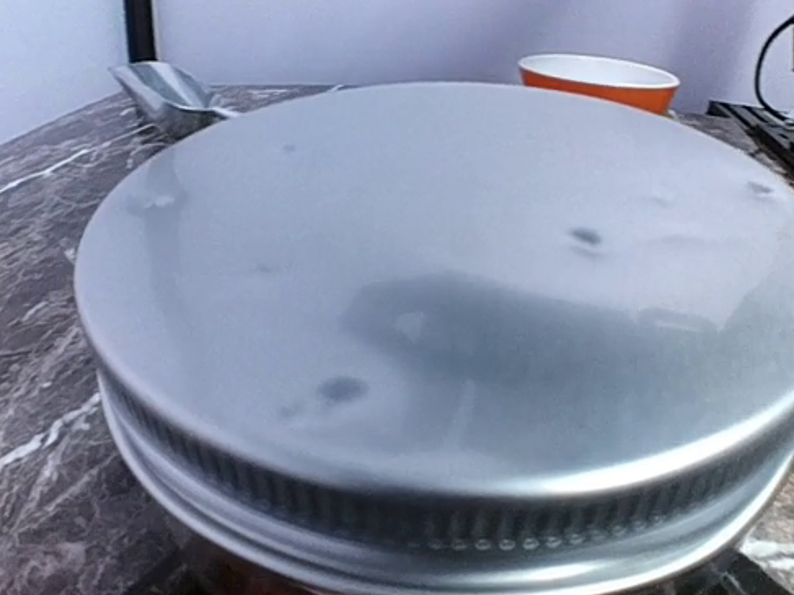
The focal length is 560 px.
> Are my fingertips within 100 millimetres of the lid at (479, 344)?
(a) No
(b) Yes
(b) Yes
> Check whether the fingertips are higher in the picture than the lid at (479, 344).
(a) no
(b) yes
(a) no
